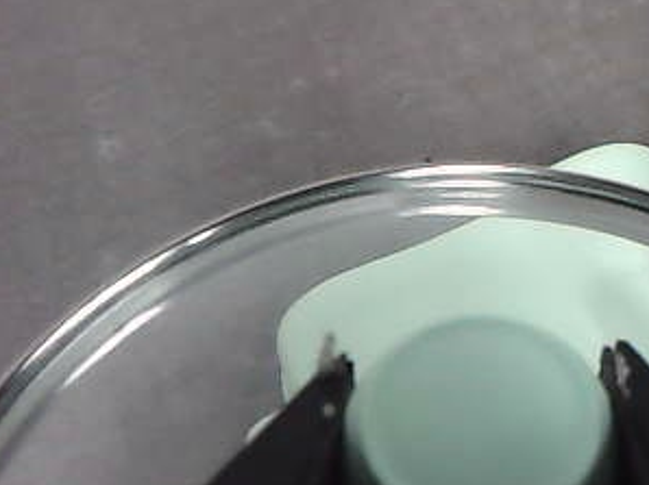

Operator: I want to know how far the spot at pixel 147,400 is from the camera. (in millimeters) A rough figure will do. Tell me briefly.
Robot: Depth: 172 mm.
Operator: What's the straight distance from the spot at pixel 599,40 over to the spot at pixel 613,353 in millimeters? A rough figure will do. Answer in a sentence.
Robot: I'd say 427 mm.
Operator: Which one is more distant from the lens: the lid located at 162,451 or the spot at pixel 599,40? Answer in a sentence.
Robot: The spot at pixel 599,40 lies farther out.
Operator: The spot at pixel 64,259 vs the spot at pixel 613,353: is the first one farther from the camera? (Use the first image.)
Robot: Yep
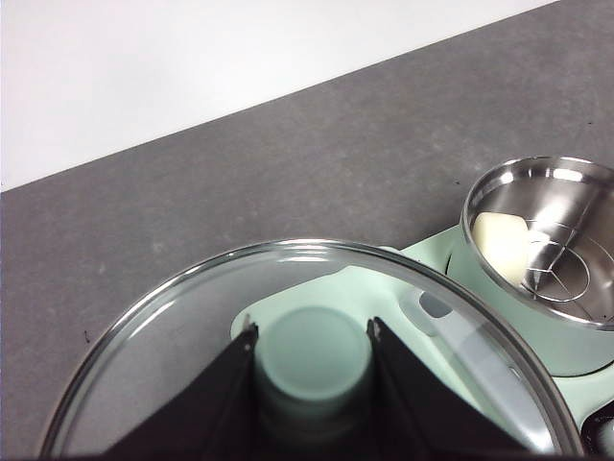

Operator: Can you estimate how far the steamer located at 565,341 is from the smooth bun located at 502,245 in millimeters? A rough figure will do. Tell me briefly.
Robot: Straight line: 79 mm.
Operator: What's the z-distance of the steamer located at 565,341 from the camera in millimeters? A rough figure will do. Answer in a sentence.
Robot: Its depth is about 294 mm.
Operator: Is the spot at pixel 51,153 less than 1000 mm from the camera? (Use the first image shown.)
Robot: Yep
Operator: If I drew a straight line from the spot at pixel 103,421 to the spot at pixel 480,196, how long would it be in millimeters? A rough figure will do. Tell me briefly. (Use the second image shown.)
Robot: ~298 mm
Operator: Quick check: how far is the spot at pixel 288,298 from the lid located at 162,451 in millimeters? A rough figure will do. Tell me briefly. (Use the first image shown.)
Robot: Around 32 mm, point to point.
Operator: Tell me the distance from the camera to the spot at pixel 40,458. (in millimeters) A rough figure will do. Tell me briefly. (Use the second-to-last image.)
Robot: Roughly 164 mm.
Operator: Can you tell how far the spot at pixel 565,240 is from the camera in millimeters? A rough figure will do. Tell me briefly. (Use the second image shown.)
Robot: Approximately 371 mm.
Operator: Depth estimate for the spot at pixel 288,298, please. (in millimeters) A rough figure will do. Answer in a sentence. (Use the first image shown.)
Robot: It's roughly 181 mm from the lens.
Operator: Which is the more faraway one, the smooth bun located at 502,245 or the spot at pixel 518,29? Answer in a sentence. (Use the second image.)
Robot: My answer is the spot at pixel 518,29.
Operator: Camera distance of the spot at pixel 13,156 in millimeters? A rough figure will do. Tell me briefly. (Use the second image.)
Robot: Estimated at 559 mm.
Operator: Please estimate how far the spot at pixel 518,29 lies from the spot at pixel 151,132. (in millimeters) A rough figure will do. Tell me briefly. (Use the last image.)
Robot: Estimated: 639 mm.
